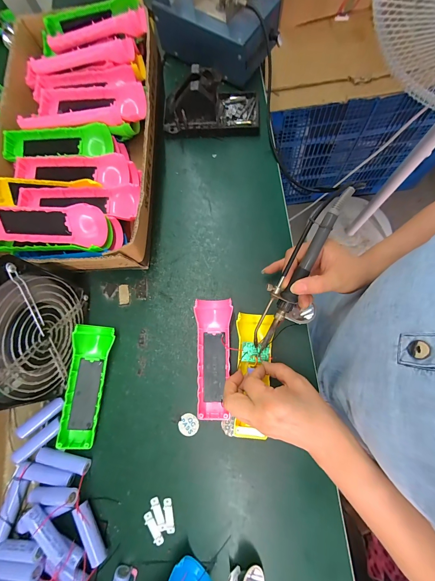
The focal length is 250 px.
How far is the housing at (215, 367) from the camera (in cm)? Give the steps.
Endpoints: (213, 300), (213, 420)
Actual span: about 16.3 cm
Apparent span = 420 - 300 = 120 px
Depth = focal length * actual span / apparent span = 250 * 16.3 / 120 = 34.0 cm
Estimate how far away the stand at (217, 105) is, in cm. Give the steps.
Endpoints: (165, 101), (258, 100)
Actual span: about 15.1 cm
Apparent span = sqrt((258 - 165)^2 + (101 - 100)^2) = 93 px
Depth = focal length * actual span / apparent span = 250 * 15.1 / 93 = 40.6 cm
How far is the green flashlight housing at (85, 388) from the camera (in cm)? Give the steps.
Endpoints: (95, 326), (76, 450)
Actual span: about 17.0 cm
Apparent span = sqrt((95 - 76)^2 + (450 - 326)^2) = 125 px
Depth = focal length * actual span / apparent span = 250 * 17.0 / 125 = 34.0 cm
